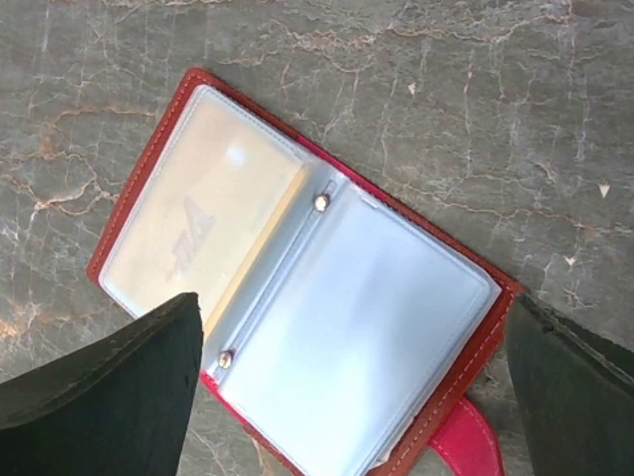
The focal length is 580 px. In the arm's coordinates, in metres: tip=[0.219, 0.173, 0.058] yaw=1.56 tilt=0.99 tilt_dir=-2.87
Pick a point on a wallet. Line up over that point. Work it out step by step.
Wallet: at (355, 309)
Going straight down, the gripper lands at: (405, 294)
Offset right in the image ≈ -0.018 m
Offset up in the image ≈ -0.005 m
Image right, in the arm's axes = (cos(yaw), sin(yaw)) = (cos(1.56), sin(1.56)) = (0.011, 1.000)
Image up, in the arm's axes = (-sin(yaw), cos(yaw)) = (-1.000, 0.011)
Move = offset right × image right + offset up × image up = -0.018 × (0.011, 1.000) + (-0.005) × (-1.000, 0.011) = (0.005, -0.018) m
New position = tip + move = (0.219, 0.173) + (0.005, -0.018) = (0.224, 0.155) m
Distance to move = √(0.005² + (-0.018)²) = 0.019 m
Lined up to begin with (within 0.02 m)? 0.019 < 0.02, so yes
